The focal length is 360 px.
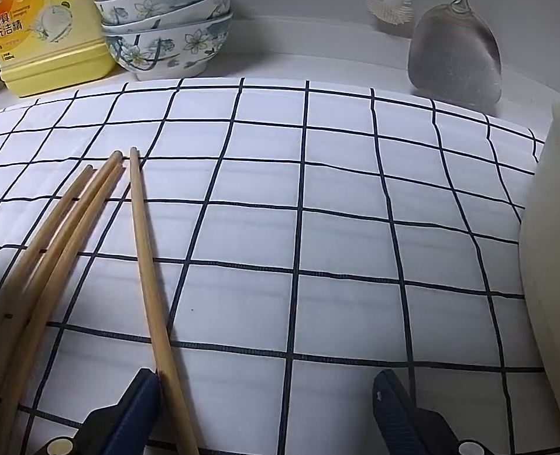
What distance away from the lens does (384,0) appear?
11.93 inches

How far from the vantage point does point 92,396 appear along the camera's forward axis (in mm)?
107

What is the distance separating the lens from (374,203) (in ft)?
0.616

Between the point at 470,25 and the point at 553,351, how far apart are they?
0.281m

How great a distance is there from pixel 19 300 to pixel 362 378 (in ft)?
0.501

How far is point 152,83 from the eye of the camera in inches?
10.15

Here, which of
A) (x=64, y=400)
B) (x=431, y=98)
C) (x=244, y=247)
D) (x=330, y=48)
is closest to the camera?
(x=64, y=400)

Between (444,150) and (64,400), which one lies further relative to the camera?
(444,150)

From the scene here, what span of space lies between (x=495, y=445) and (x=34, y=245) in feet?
0.749

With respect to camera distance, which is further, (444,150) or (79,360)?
(444,150)

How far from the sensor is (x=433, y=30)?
0.263 metres

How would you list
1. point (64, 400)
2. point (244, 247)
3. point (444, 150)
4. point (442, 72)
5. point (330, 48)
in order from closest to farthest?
point (64, 400) → point (244, 247) → point (444, 150) → point (442, 72) → point (330, 48)

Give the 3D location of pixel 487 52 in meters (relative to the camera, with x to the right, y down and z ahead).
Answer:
(0.186, -0.169, 0.261)

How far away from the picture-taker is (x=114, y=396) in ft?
0.357

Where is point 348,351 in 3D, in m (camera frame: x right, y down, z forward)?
(0.026, 0.046, 0.128)

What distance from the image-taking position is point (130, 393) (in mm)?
90

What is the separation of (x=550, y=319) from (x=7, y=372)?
22.8 cm

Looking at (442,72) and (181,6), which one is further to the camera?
(442,72)

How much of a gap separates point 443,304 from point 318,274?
5.8 cm

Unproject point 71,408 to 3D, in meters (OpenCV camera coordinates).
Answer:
(-0.077, 0.063, 0.103)

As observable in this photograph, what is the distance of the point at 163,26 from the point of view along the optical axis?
240 millimetres

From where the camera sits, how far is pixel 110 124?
0.765 feet
